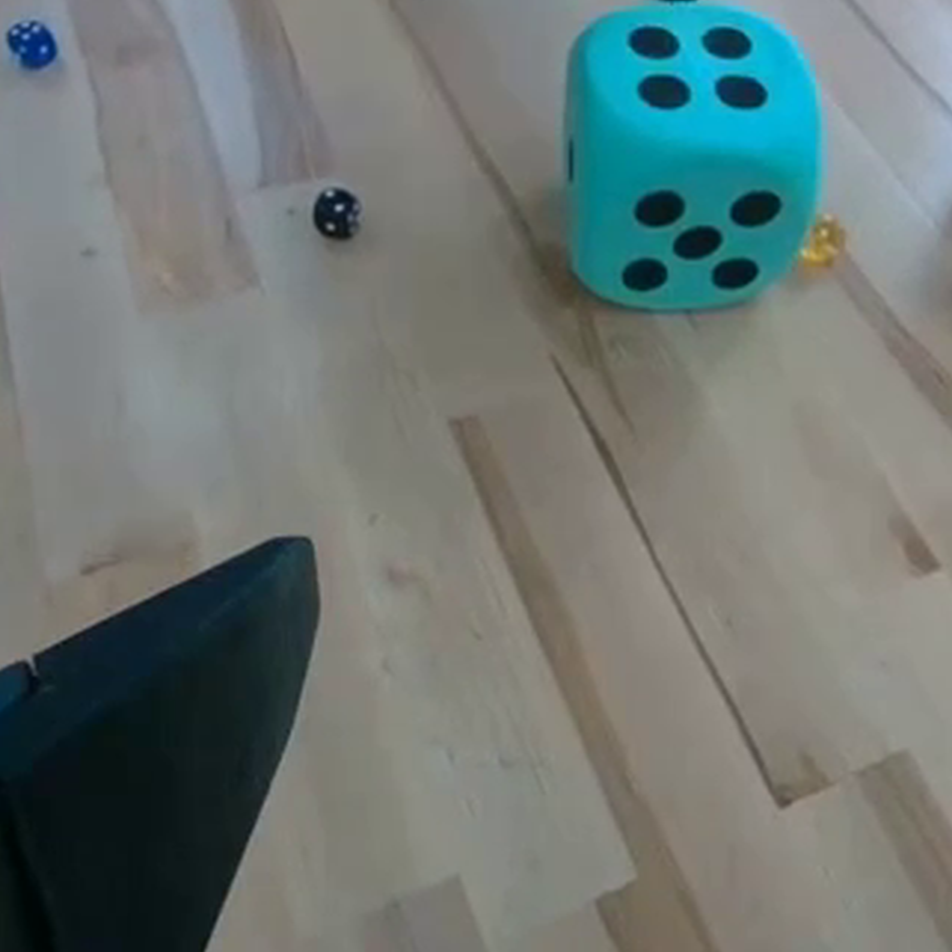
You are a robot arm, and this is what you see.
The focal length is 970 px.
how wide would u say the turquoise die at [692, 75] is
0.081 m
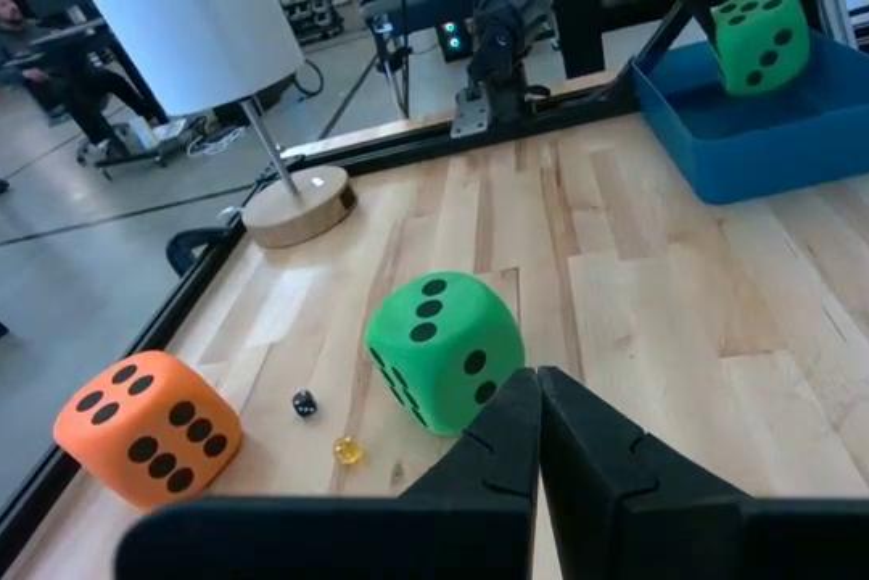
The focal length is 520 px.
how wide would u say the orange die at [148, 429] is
0.106 m
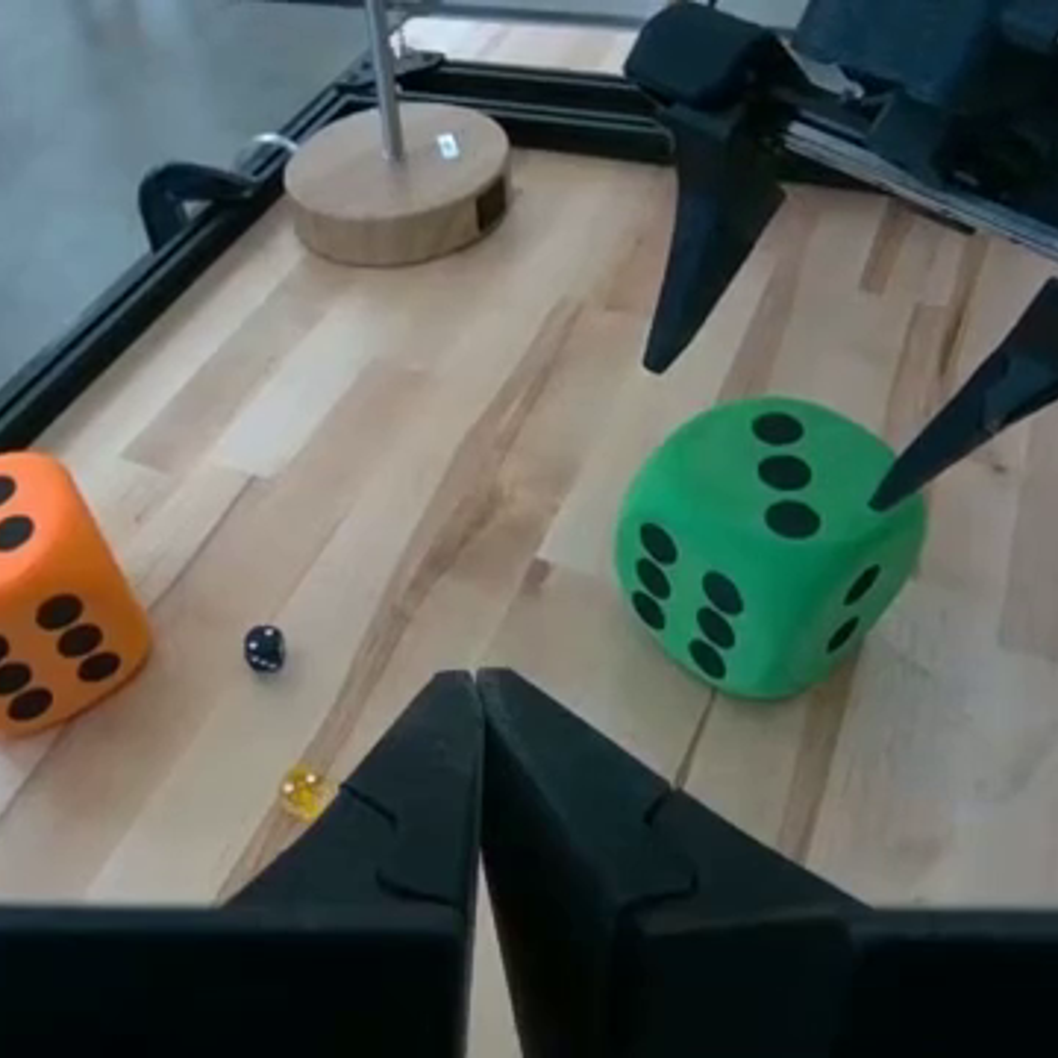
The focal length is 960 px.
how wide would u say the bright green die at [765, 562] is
0.096 m
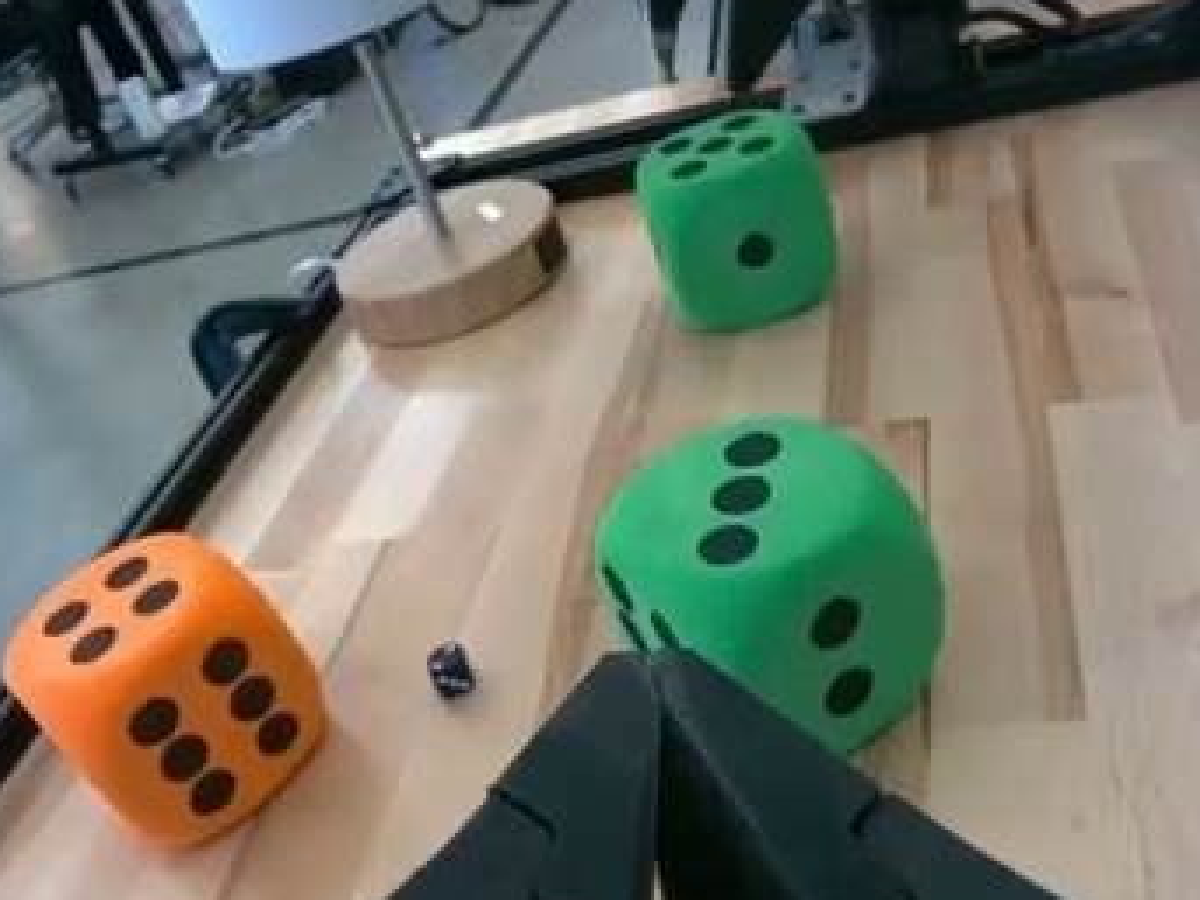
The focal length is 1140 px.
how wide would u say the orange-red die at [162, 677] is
0.106 m
